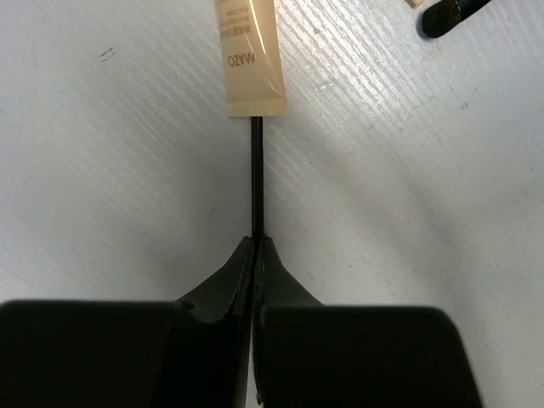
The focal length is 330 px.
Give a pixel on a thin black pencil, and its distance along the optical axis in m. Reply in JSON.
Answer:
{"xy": [256, 178], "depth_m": 0.139}

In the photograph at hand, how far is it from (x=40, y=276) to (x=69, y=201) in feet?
0.146

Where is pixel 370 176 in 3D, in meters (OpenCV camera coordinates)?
(0.041, -0.014, 0.139)

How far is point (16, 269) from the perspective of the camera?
0.156 meters

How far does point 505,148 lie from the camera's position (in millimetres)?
135

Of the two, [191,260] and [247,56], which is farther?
[191,260]

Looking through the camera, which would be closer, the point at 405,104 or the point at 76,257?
the point at 405,104

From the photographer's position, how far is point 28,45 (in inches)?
4.81

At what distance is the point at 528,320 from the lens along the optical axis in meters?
0.166

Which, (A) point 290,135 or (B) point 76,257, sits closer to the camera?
(A) point 290,135

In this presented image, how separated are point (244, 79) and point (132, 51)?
44 mm

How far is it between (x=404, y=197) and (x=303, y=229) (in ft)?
0.149

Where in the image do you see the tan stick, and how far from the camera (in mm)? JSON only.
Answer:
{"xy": [246, 59], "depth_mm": 114}

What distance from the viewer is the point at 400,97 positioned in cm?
12.8

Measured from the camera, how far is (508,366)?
0.580 ft

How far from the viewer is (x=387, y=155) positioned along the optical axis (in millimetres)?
136

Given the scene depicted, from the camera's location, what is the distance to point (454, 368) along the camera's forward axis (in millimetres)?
30

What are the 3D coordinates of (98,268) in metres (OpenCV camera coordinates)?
(-0.082, 0.028, 0.156)
